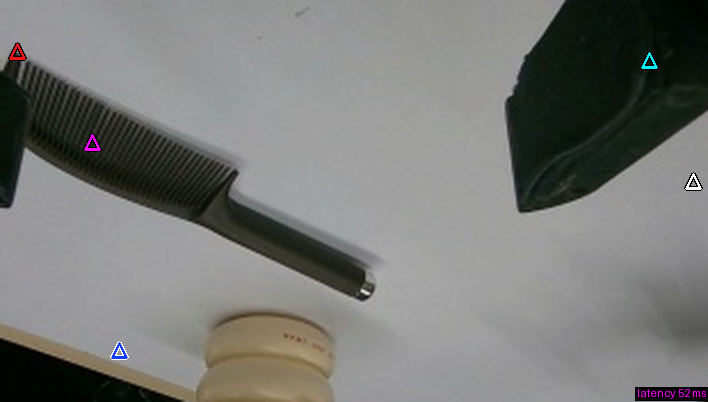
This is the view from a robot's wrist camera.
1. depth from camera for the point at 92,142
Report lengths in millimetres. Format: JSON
{"result_mm": 221}
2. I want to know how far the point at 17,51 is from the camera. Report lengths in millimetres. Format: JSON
{"result_mm": 189}
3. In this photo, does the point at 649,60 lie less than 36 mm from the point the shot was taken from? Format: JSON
{"result": false}
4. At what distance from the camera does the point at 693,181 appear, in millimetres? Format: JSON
{"result_mm": 254}
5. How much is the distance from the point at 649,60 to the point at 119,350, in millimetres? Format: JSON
{"result_mm": 465}
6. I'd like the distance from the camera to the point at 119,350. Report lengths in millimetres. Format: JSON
{"result_mm": 424}
